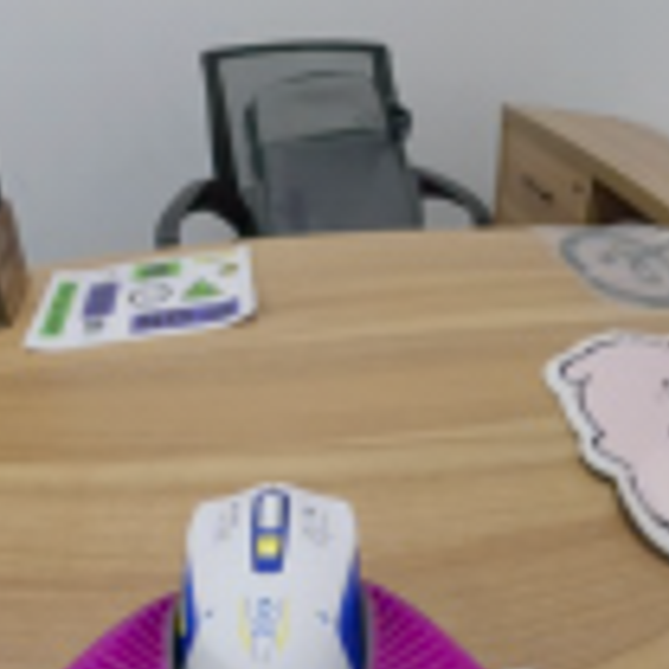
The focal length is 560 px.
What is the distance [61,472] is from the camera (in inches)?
12.35

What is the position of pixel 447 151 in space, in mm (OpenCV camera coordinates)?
(371, -588, 1720)

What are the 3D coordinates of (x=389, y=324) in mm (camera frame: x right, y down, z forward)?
(44, -8, 453)

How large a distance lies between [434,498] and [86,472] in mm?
209

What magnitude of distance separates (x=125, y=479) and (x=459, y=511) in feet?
0.645

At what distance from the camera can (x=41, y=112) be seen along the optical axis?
141.2 cm

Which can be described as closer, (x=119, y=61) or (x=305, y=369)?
(x=305, y=369)

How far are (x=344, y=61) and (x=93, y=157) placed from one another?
819 millimetres

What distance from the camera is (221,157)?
1.155 m

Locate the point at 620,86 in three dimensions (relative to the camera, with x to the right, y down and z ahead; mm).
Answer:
(1011, -860, 1614)

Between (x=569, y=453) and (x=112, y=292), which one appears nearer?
(x=569, y=453)

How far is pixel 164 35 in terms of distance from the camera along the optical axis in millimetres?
1383

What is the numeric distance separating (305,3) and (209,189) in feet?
2.390

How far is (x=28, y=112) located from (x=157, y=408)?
1477 mm

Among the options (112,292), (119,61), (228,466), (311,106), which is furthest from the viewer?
(119,61)

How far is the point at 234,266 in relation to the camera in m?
0.526

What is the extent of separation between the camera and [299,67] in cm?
116.9

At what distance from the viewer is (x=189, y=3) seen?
134.7 centimetres

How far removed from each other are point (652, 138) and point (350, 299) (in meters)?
1.170

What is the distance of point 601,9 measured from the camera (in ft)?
4.937

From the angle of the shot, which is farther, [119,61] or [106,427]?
[119,61]

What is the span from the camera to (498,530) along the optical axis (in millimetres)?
288

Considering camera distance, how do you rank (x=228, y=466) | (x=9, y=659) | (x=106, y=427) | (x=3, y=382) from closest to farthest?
(x=9, y=659)
(x=228, y=466)
(x=106, y=427)
(x=3, y=382)
